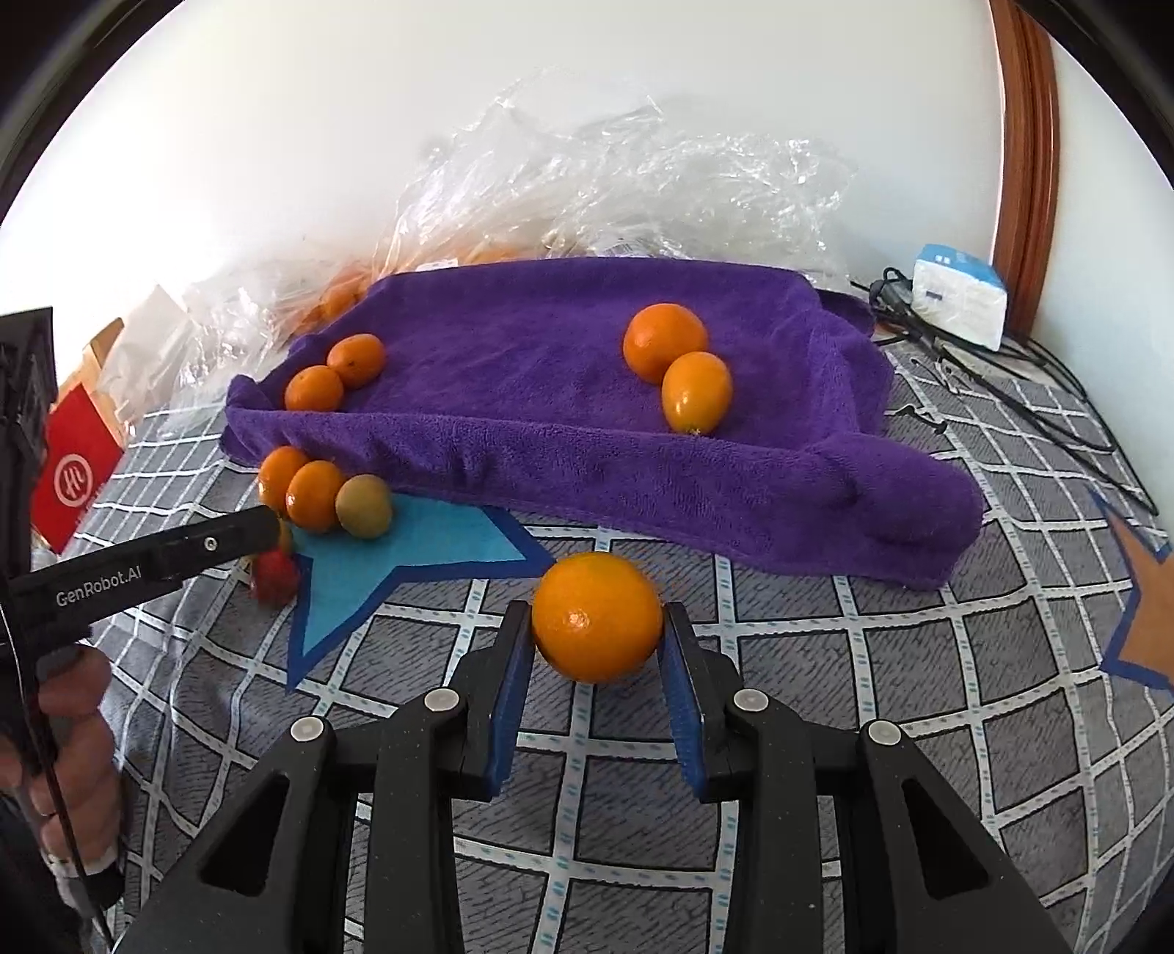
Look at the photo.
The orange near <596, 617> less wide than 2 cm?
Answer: No.
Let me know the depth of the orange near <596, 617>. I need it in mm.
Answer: About 103 mm.
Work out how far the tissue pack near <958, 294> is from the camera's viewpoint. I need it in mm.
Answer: About 251 mm.
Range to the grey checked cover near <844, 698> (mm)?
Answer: About 111 mm.
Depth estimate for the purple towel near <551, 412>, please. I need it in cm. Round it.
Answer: About 22 cm.
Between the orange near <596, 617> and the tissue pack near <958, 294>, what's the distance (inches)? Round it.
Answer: About 15 in.
